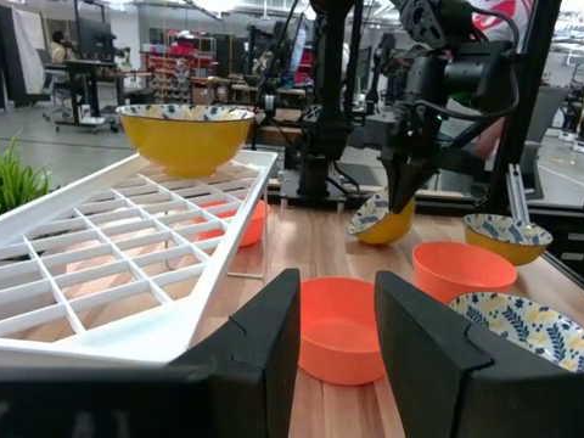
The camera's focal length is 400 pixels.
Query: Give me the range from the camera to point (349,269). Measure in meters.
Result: I'd estimate 0.505 m.
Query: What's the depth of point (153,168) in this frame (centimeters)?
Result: Maybe 36.8 cm.
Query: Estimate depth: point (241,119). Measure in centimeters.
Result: Approximately 34.0 cm.
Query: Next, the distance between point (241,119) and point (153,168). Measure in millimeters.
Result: Best guess: 96 mm.
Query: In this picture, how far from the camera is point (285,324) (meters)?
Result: The depth is 0.074 m.
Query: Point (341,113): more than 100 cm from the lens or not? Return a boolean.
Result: false
